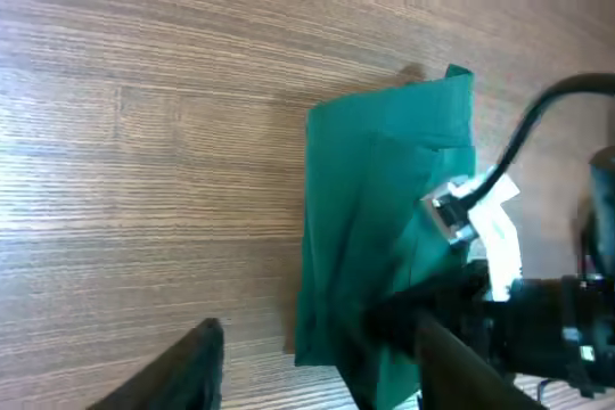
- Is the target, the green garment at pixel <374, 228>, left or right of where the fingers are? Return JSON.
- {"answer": "right"}
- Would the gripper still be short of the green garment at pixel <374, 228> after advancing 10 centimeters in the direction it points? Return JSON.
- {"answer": true}
